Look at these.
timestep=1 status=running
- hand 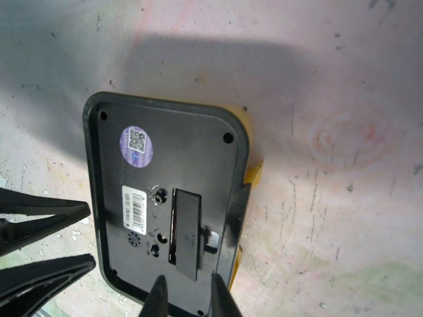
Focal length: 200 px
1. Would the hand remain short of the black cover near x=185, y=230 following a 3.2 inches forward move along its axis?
No.
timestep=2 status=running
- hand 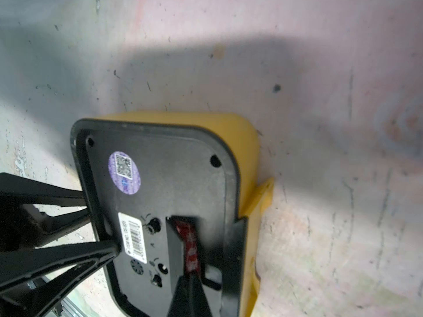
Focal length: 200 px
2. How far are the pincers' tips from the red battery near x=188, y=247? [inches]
Around 0.7 inches to the red battery near x=188, y=247.
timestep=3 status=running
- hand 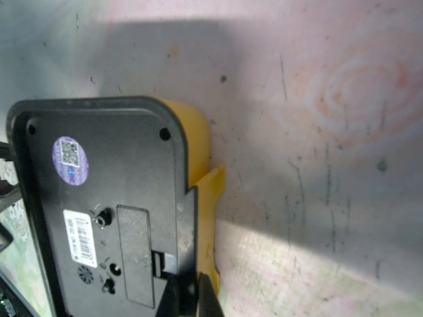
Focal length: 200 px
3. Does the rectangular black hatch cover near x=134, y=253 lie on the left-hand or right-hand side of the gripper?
That's left.
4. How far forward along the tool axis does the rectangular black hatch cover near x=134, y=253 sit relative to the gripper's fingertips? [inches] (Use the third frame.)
Roughly 0.6 inches.
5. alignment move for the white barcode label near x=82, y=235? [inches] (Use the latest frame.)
Correction is 2.5 inches left and 0.1 inches up.
